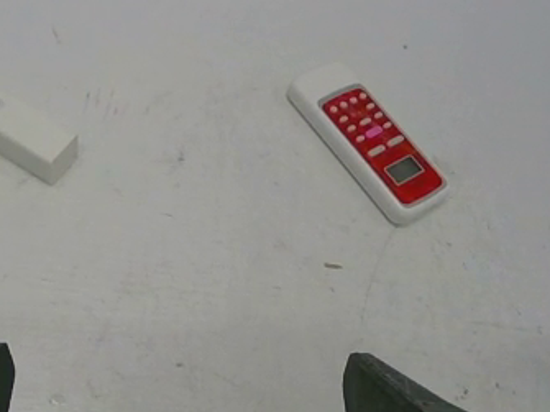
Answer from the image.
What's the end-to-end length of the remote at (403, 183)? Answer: about 13.2 cm
